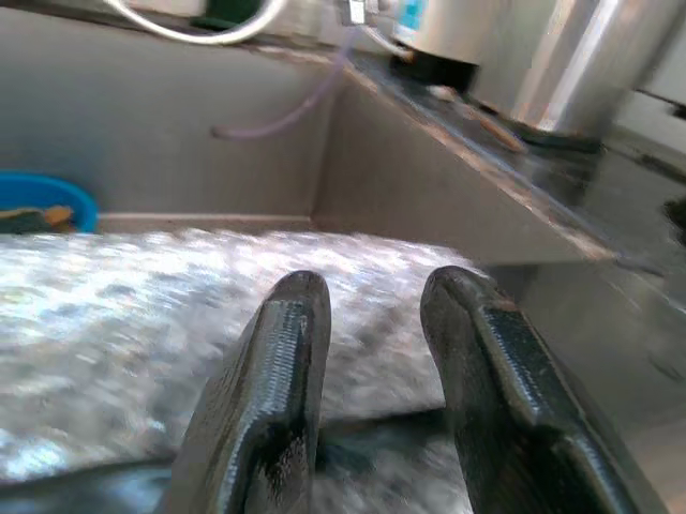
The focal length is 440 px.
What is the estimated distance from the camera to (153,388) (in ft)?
0.299

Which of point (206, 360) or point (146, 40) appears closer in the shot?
point (206, 360)

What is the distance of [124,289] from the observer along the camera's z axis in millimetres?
100

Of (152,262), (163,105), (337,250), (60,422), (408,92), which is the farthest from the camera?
(163,105)

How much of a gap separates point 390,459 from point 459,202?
10.19 inches

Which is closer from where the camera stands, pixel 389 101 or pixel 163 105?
pixel 389 101

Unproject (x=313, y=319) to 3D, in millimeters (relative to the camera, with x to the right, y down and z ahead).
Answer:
(-6, 11, 74)

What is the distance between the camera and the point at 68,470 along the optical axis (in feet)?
0.258

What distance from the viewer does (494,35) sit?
400 mm

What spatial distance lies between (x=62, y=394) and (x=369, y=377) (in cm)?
6.5

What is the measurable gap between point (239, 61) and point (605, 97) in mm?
371

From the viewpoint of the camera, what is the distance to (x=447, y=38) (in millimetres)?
475

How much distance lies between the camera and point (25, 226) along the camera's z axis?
0.454 metres

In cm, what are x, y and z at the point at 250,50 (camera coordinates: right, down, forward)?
(-10.9, -22.9, 48.0)

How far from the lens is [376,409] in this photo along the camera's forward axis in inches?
3.93

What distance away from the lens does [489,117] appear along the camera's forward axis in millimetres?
386

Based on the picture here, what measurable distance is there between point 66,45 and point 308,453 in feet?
1.655

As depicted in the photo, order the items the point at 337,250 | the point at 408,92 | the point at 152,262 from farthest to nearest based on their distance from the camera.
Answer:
the point at 408,92
the point at 337,250
the point at 152,262

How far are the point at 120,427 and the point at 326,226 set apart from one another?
49.2 cm

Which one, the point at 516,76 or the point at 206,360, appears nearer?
the point at 206,360

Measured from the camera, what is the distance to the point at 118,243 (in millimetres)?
111

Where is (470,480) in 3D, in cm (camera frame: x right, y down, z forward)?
(2.1, 3.9, 7.3)

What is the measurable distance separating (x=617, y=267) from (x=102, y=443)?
22.4 centimetres
